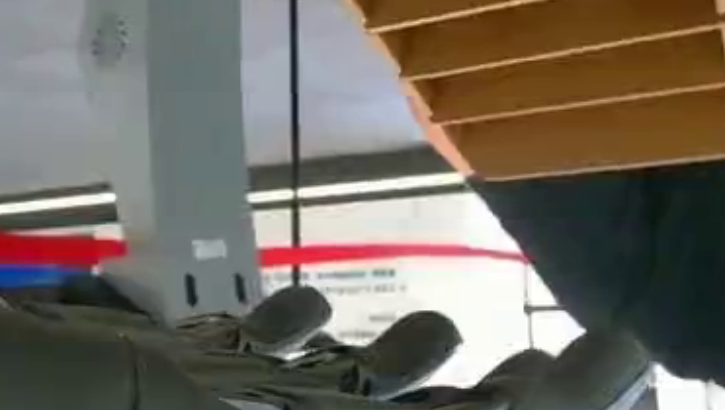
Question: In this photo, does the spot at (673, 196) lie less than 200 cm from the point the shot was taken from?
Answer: Yes.

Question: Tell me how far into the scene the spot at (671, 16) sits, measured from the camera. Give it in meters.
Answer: 0.228 m.

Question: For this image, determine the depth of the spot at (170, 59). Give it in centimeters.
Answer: 133.0 cm.

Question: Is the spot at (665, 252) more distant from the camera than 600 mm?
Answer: Yes.

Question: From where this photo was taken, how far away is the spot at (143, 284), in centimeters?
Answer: 128.7 cm.

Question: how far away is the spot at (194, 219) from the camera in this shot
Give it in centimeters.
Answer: 131.9 cm.

